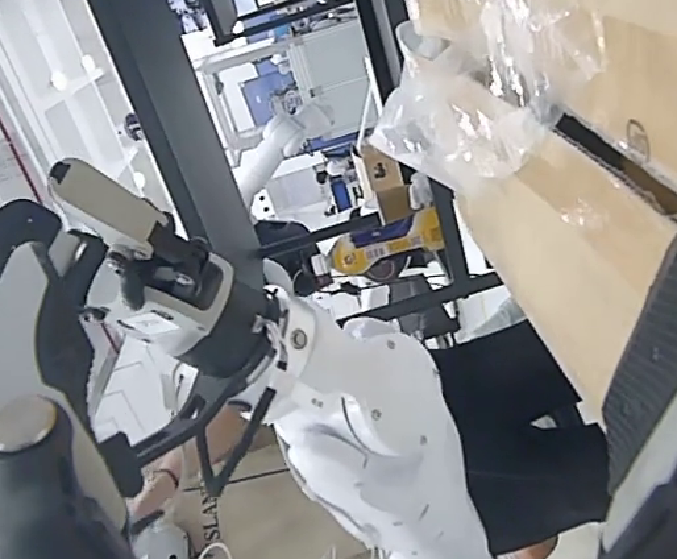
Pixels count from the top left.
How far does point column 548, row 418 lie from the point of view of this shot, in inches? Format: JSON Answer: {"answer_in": 38.9}
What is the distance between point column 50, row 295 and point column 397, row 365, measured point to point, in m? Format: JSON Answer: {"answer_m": 0.313}
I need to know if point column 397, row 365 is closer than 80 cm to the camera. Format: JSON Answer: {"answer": true}
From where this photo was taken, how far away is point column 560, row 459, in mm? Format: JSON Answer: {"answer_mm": 960}
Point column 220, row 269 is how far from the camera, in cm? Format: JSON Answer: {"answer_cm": 33.7}
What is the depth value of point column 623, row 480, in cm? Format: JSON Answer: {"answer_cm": 8.3}
